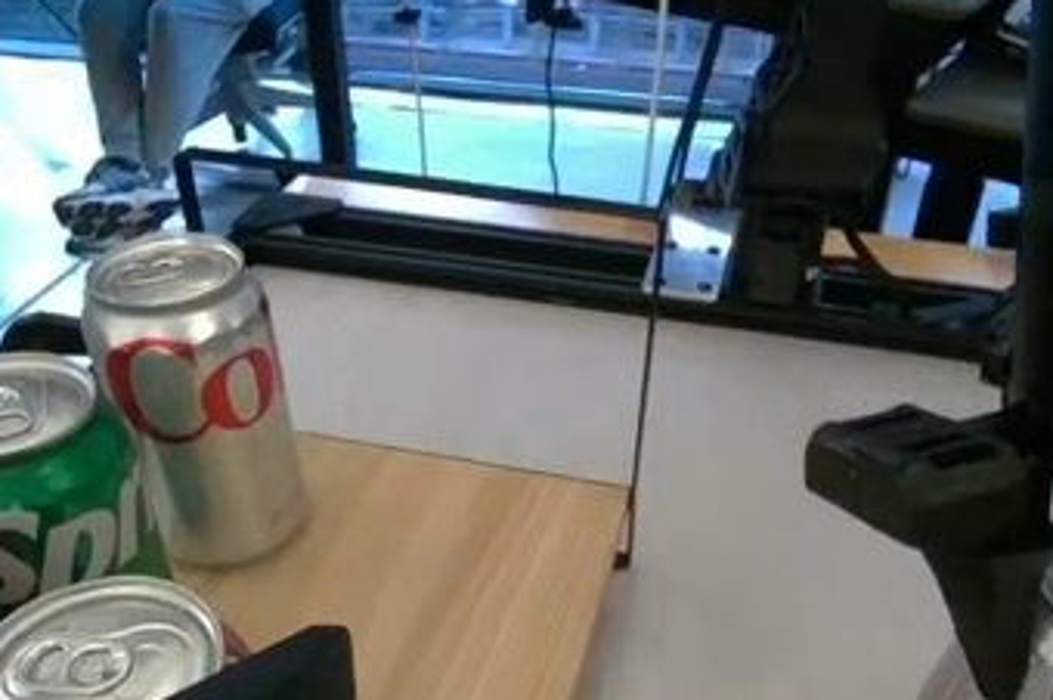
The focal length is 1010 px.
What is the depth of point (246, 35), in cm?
256.0
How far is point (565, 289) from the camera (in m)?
0.665
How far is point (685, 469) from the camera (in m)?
0.540
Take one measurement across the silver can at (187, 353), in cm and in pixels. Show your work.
Physical span ≈ 12.7 cm
Endpoints: (148, 236), (255, 556)
Span in the image = √((255 - 148)² + (556 - 236)²) = 337 px
